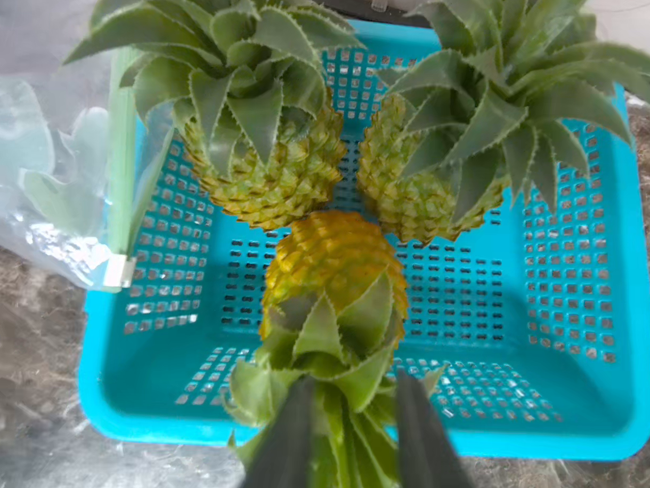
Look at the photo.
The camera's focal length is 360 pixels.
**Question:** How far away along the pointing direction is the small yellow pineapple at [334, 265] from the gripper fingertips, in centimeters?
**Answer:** 10.3 centimeters

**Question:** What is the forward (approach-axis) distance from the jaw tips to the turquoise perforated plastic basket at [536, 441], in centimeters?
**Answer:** 7.1 centimeters

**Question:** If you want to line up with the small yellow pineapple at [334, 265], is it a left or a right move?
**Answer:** Left

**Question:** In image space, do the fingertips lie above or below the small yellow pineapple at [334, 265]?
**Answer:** Below

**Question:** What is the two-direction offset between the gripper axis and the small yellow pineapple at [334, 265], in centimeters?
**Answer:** Left: 1.2 centimeters, down: 3.7 centimeters

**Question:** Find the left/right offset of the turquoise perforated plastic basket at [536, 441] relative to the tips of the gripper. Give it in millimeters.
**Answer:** Right: 110 millimeters

